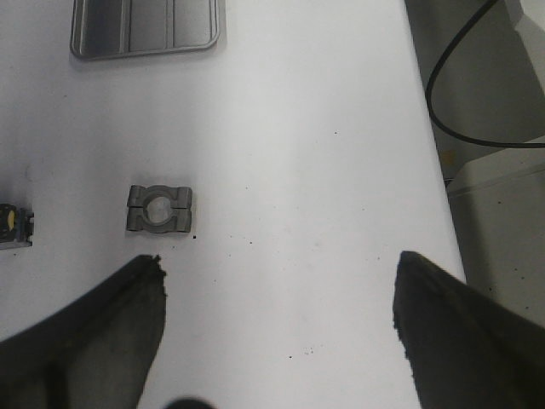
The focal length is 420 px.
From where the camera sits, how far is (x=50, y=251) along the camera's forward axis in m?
0.354

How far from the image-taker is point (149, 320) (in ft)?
0.335

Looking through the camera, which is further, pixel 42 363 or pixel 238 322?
pixel 238 322

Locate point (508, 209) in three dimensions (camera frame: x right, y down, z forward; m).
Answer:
(0.376, 0.038, 0.673)

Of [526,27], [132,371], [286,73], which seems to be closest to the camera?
[132,371]

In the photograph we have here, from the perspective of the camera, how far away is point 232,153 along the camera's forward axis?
0.369 meters

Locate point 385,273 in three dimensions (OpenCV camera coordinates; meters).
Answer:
(0.088, 0.070, 0.330)

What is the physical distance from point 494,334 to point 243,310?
27.3cm

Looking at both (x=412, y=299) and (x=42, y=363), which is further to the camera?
(x=412, y=299)

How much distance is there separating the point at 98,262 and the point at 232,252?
0.368ft

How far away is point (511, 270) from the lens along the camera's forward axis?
660 millimetres

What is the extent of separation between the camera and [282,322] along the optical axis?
0.325 m

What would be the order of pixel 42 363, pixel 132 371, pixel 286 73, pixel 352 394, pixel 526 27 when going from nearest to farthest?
1. pixel 42 363
2. pixel 132 371
3. pixel 352 394
4. pixel 286 73
5. pixel 526 27

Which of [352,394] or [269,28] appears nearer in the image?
[352,394]

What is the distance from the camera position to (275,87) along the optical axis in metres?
0.386

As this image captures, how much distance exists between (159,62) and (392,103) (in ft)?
0.725

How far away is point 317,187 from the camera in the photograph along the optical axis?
13.95 inches

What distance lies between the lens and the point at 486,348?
7.3cm

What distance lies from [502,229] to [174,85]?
22.33 inches

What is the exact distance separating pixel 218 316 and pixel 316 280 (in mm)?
82

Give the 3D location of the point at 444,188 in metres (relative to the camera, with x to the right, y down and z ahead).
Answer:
(0.143, 0.003, 0.349)

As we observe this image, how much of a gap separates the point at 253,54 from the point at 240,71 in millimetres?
21

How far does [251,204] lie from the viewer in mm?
354
